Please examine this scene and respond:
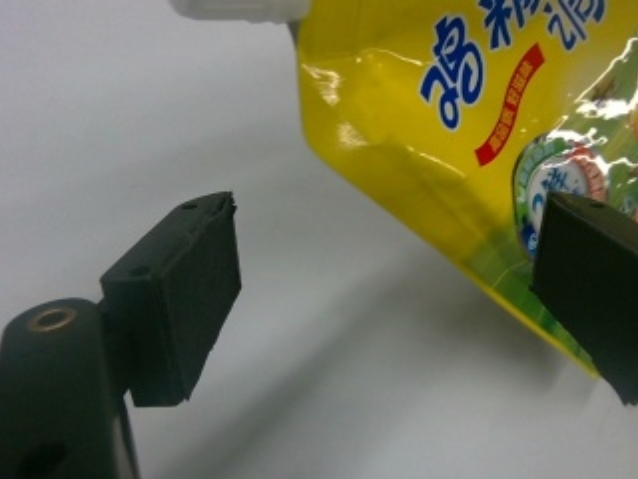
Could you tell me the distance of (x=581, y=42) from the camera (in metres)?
0.114

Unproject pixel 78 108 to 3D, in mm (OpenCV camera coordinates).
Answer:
(-100, -55, 190)

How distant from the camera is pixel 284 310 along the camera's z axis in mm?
161

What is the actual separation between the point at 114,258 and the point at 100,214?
0.019m

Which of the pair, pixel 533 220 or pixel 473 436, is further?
pixel 473 436

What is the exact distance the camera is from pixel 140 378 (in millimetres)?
75

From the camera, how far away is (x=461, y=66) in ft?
0.329

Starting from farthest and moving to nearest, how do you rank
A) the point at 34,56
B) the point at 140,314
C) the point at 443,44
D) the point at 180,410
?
the point at 34,56 → the point at 180,410 → the point at 443,44 → the point at 140,314

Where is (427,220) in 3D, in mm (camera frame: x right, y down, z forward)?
(25, -4, 99)

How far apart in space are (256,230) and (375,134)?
0.330 ft

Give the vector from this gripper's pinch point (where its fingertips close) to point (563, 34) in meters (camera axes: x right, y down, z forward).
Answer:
(0.051, -0.051, 0.004)

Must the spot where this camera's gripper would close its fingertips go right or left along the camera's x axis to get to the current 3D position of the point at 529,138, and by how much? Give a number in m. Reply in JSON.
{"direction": "right", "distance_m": 0.039}

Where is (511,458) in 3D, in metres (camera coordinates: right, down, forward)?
(0.070, 0.080, 0.151)

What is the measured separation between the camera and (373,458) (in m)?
0.140

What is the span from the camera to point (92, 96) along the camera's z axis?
196mm

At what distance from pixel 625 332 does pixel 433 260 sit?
0.121 meters

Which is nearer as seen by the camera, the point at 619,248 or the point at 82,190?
the point at 619,248

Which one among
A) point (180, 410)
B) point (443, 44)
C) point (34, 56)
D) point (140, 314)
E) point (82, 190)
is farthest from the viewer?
point (34, 56)

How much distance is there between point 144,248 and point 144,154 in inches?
4.59

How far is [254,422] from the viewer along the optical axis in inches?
5.39

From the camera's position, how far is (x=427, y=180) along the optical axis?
0.094 meters

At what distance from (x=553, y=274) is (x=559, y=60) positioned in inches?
2.25

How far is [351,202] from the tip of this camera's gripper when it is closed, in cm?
9.6

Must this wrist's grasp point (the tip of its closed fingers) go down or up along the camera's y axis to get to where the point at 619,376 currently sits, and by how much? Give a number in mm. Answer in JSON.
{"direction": "down", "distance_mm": 31}

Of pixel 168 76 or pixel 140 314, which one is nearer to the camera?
pixel 140 314

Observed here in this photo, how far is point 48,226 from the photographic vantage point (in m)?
0.156

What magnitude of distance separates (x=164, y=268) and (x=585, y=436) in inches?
6.97
